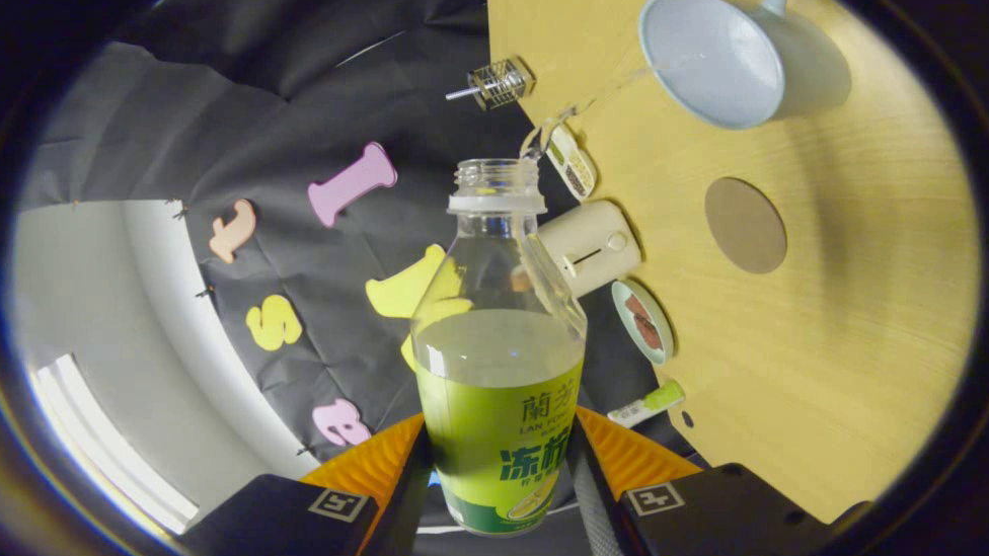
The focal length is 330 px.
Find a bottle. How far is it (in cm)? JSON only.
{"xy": [498, 323], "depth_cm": 9.8}
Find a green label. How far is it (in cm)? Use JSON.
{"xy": [498, 426], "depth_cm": 9.7}
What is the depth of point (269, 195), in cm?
85.0
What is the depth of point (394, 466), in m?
0.089
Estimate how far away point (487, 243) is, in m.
0.105
